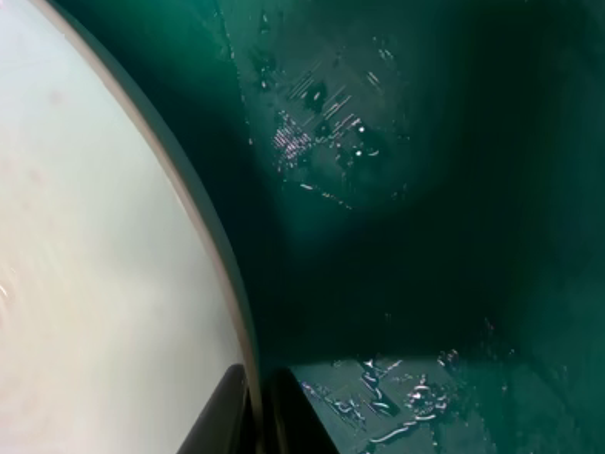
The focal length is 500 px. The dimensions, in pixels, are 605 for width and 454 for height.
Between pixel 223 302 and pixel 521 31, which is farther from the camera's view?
pixel 223 302

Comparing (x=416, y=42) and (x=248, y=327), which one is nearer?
(x=416, y=42)

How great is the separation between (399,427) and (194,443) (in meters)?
0.06

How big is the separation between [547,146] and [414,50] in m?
0.03

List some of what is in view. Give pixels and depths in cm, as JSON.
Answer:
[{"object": "wet tray floor", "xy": [508, 166], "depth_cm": 8.5}]

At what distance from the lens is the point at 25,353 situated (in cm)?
11.5

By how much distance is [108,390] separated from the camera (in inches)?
4.44

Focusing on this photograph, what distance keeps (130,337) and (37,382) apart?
3.2 cm

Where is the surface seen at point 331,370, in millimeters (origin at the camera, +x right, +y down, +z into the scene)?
(6, 30, 105)

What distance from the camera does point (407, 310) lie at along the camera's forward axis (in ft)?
0.32

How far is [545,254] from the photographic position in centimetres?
8.8

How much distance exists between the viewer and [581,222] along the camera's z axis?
0.09 meters

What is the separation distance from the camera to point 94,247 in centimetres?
10.2

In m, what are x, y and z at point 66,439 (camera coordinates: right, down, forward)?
(-0.059, 0.053, 0.120)

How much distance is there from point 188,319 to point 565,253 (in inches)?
2.79

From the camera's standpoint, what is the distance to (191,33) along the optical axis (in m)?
0.09

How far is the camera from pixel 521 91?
8.0cm

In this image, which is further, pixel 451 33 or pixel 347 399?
pixel 347 399
